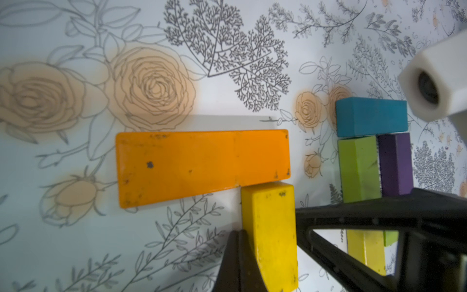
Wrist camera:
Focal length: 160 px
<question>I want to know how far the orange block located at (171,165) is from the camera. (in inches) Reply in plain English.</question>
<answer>The orange block located at (171,165) has a depth from the camera of 2.8 inches.</answer>
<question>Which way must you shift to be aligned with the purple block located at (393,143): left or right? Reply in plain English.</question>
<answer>Relative to the end effector, the purple block located at (393,143) falls on the right.</answer>
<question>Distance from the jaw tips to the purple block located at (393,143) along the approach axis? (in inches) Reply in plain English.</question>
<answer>The forward offset of the purple block located at (393,143) from the gripper's fingertips along the gripper's pointing direction is 3.0 inches.</answer>
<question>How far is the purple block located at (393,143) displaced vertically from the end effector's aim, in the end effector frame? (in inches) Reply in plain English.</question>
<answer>For the arm to point straight at the purple block located at (393,143), its up/down shift in the gripper's own frame is 0.8 inches up.</answer>
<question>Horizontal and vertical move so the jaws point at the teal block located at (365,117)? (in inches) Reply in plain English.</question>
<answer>The end effector points straight at the teal block located at (365,117) after shifting 4.1 inches to the right and 1.9 inches up.</answer>
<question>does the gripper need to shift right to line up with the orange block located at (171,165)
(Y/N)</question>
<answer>N</answer>
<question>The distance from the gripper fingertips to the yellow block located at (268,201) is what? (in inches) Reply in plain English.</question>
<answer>Measured at the fingertips, my distance to the yellow block located at (268,201) is 1.1 inches.</answer>
